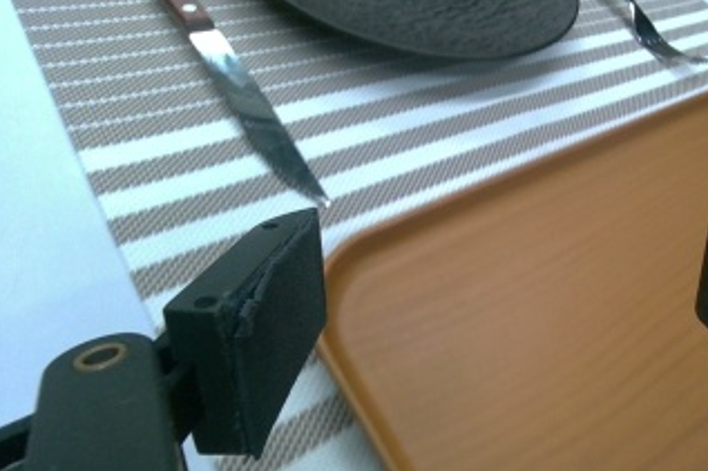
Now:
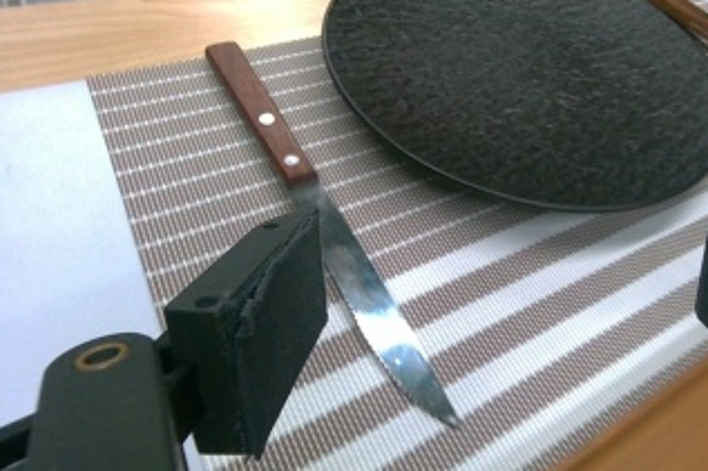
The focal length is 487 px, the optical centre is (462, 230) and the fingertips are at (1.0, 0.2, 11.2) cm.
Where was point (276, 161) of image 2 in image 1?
[175, 9]
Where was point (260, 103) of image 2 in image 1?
out of view
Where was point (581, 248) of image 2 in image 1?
[446, 99]
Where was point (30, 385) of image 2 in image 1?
out of view
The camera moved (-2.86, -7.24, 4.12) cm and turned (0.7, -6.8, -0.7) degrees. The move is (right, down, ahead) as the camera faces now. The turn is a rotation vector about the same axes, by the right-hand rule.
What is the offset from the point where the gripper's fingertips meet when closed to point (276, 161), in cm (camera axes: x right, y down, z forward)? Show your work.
Match in image 1: (175, 9)
Lens distortion: small
With the camera's turn undone = (175, 9) rotated by (-0.7, 6.8, 0.7) degrees = (252, 26)
Parallax in y = 26 - 161 = -135 px
Pixels from centre = 26 - 230 = -204 px
Depth = (focal length * move down - pixels from centre * move ahead) / parallax = (487 * (-7.24) - (-204) * 4.12) / (-135) = (-3525.88 - (-840.48)) / (-135) = -2685.4 / (-135) = 19.9 cm
Right of the camera = (x - centre x) * depth / focal length = (276 - 462) * 19.9 / 487 = -7.6 cm
Down from the camera = (y - centre y) * depth / focal length = (161 - 230) * 19.9 / 487 = -2.8 cm
Offset = (right, down, depth) - fingertips = (-7.6, -2.8, 19.9) - (1.0, 0.2, 11.2) = (-8.6, -3.0, 8.7) cm
Is that point where the fingertips would close? no
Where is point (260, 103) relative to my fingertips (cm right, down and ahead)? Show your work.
Match in image 1: out of view, so can't triangulate
Depth ~ 21.1 cm
Right of the camera = (x - centre x) * depth / focal length = (260 - 462) * 21.1 / 487 = -8.8 cm
Down from the camera = (y - centre y) * depth / focal length = (103 - 230) * 21.1 / 487 = -5.5 cm
Offset = (right, down, depth) - fingertips = (-8.8, -5.5, 21.1) - (1.0, 0.2, 11.2) = (-9.8, -5.7, 9.9) cm
Is that point where the fingertips would close? no
